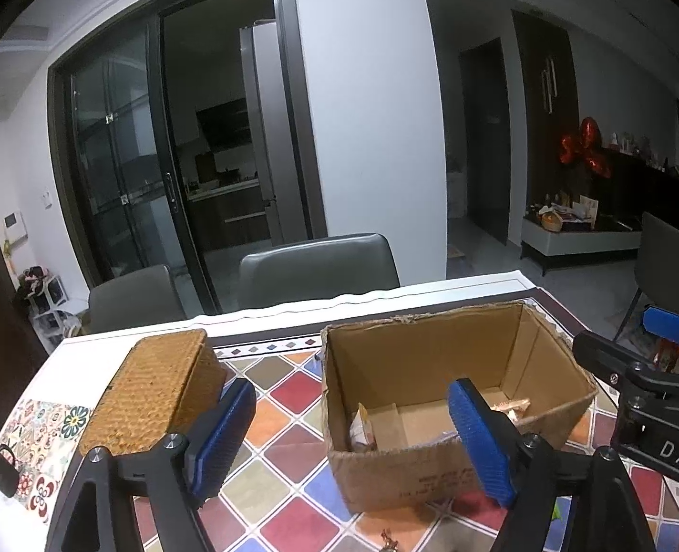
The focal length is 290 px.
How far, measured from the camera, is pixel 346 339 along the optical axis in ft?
0.969

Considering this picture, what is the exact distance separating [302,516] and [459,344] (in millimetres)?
264

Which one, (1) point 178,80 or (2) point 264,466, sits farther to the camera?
(1) point 178,80

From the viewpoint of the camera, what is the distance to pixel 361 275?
0.677 m

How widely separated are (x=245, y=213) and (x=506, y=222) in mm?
2790

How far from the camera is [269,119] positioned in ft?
4.207

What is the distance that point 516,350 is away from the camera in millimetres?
303

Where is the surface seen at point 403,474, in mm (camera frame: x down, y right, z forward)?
(148, 47, 179)

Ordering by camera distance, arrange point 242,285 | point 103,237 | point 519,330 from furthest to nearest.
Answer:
point 103,237 → point 242,285 → point 519,330

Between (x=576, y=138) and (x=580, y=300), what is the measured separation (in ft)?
4.543

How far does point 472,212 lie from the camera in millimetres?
3236

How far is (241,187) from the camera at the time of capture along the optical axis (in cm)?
308.0

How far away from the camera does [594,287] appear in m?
1.710

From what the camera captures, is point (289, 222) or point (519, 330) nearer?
point (519, 330)

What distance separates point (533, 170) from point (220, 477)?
2682 mm

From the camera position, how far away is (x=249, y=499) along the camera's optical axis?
0.257m

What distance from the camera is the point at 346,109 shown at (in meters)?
1.127

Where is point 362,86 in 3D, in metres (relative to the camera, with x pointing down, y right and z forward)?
(-0.829, 0.090, 1.080)

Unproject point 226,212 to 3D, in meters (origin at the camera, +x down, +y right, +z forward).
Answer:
(-0.752, -1.309, 3.178)

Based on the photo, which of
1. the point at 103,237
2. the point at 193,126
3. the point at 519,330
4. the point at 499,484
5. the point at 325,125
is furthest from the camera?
the point at 193,126

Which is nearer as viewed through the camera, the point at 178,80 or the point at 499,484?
the point at 499,484

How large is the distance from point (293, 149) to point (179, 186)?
2.028ft

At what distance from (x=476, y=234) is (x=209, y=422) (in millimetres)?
3240
